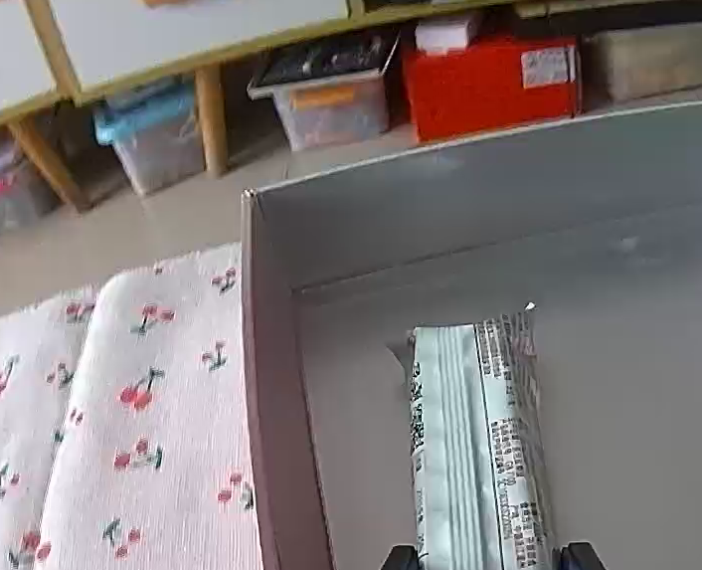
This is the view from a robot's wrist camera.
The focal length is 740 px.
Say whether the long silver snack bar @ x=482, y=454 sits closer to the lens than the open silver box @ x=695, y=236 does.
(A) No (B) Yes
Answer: (B)
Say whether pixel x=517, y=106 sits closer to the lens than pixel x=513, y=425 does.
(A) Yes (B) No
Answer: (B)
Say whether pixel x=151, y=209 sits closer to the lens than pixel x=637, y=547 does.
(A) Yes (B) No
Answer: (B)
